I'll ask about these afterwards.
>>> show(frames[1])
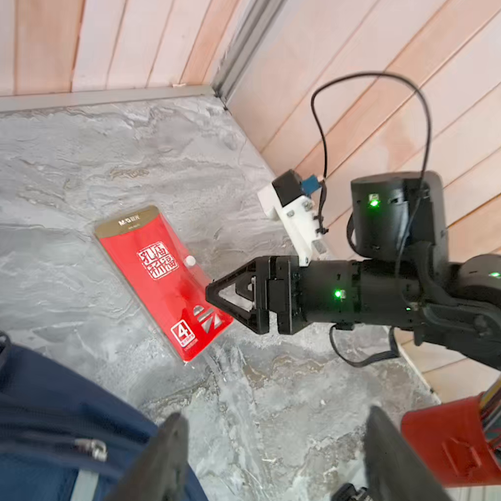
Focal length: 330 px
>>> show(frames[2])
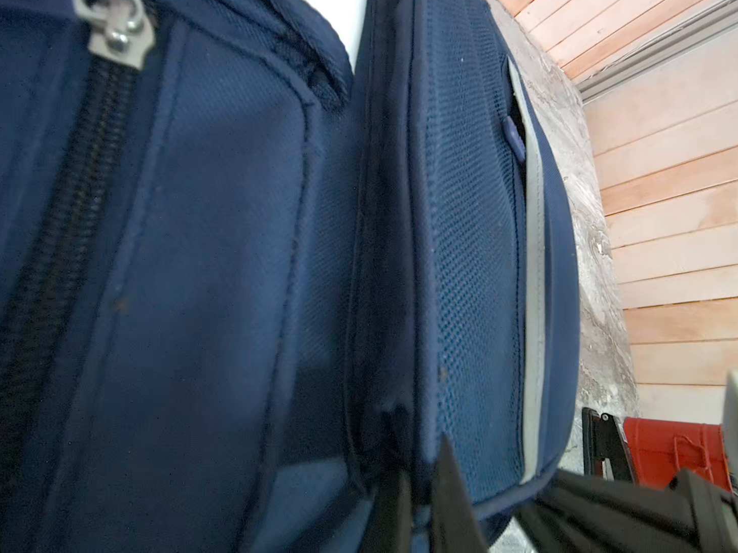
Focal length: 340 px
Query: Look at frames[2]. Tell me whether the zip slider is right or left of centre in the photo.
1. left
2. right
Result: 1
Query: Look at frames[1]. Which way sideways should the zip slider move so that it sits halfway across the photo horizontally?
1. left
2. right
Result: 2
